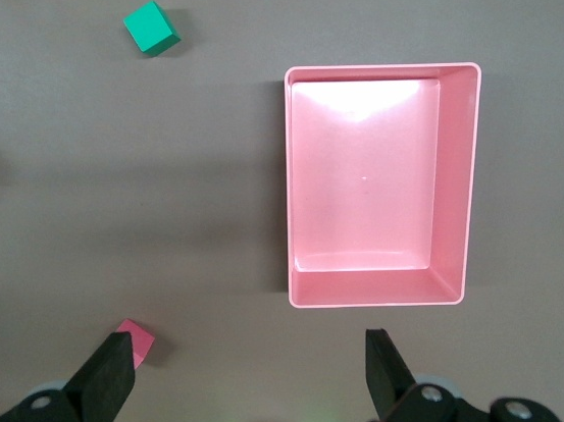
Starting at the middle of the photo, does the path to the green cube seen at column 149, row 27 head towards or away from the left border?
towards
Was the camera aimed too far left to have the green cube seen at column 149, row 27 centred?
no
